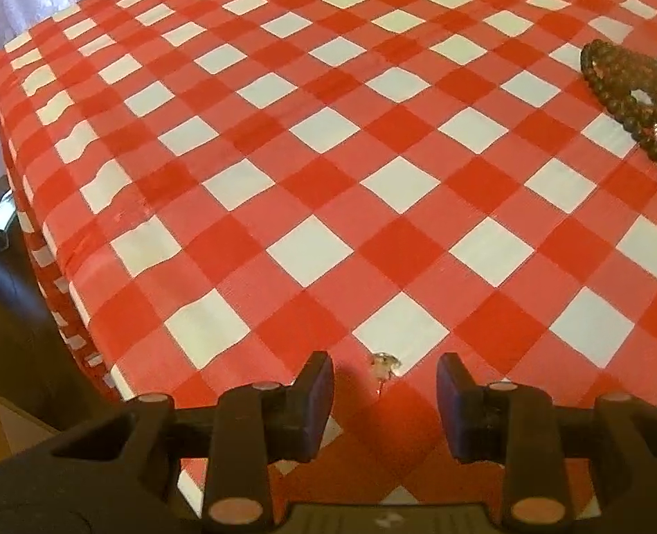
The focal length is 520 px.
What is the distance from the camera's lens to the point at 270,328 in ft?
0.664

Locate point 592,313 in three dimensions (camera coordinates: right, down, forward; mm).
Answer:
(105, 20, 188)

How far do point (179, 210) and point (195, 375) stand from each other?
8.7cm

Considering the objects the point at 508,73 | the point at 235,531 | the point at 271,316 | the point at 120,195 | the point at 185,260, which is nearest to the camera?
the point at 235,531

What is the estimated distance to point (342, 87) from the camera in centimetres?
28.4

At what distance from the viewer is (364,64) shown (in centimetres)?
29.5

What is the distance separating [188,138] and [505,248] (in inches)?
7.00

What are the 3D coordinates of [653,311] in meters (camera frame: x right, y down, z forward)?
(0.133, 0.020, 0.183)

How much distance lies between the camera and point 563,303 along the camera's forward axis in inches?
7.56

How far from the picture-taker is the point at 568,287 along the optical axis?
196 mm

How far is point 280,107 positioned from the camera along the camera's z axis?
27.9 cm

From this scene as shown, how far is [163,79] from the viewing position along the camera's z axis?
1.023 feet

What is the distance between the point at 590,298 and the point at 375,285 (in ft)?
0.293

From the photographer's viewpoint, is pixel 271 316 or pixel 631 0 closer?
pixel 271 316

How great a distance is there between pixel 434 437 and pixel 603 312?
0.086 m

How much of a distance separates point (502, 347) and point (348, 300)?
0.063 m

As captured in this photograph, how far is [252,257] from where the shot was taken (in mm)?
223

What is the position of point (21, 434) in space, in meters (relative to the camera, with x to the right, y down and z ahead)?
(-0.514, 0.280, 0.716)

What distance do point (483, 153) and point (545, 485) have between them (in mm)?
204

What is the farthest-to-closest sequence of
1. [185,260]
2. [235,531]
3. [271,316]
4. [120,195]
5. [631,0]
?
[631,0] → [120,195] → [185,260] → [271,316] → [235,531]

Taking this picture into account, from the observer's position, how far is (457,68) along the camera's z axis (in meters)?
0.284

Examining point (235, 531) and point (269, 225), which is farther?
point (269, 225)

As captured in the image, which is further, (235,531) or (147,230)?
(147,230)
